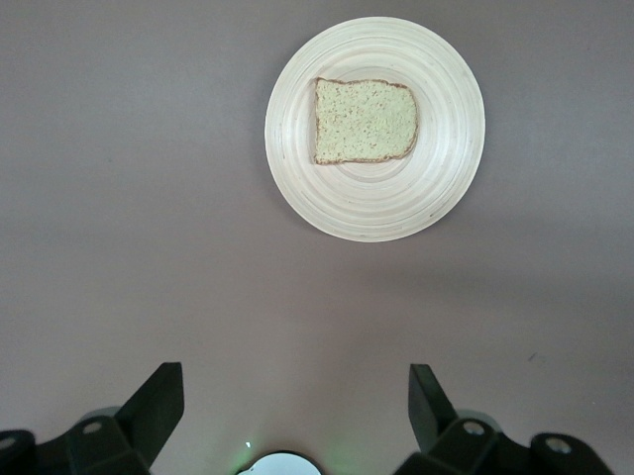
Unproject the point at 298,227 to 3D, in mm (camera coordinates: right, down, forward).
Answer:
(-34, -23, 606)

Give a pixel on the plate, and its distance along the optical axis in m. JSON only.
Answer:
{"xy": [375, 208], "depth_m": 0.569}

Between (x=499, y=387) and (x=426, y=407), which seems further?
(x=499, y=387)

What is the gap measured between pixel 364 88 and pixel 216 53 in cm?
22.1

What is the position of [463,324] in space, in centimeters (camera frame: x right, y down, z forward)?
(23.3, 13.4, 62.4)

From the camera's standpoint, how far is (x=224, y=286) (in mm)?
631

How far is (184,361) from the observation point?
66.6 centimetres

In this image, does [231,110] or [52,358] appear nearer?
[231,110]

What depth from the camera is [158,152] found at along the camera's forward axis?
0.588 m

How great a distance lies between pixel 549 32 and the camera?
524 millimetres

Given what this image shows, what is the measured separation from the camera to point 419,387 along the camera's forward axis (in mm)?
135

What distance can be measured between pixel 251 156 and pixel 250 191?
0.053 meters

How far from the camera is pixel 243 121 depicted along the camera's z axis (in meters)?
0.574

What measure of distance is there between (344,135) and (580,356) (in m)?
0.527

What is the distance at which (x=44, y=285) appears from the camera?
647mm

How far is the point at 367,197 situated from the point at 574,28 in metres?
0.362

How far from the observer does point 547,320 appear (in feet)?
2.018

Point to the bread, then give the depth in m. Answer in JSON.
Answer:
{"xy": [365, 122], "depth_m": 0.535}

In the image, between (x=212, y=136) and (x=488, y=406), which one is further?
(x=488, y=406)
